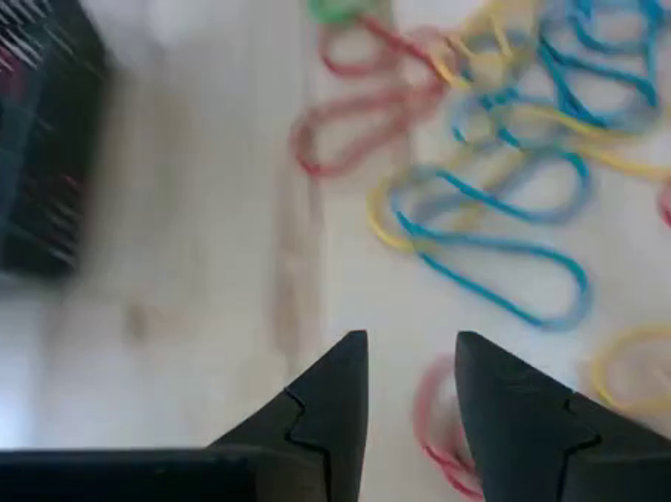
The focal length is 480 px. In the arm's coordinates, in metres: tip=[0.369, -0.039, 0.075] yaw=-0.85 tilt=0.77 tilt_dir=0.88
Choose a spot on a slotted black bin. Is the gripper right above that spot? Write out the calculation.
Slotted black bin: pixel (2, 59)
Going straight down, the gripper lands at: (428, 396)
Error right in the image ≈ -0.215 m
Error up in the image ≈ 0.175 m
Image right, in the arm's axes = (cos(yaw), sin(yaw)) = (cos(-0.85), sin(-0.85)) = (0.660, -0.751)
Image up, in the arm's axes = (-sin(yaw), cos(yaw)) = (0.751, 0.660)
Move = error right · image right + error up · image up = -0.215 · (0.660, -0.751) + 0.175 · (0.751, 0.660) = (-0.010, 0.277) m
New position = tip + move = (0.369, -0.039) + (-0.010, 0.277) = (0.359, 0.238) m
Length of the move = √((-0.010)² + 0.277²) = 0.277 m
Lined up (within 0.02 m)? 0.277 ≥ 0.02, so no
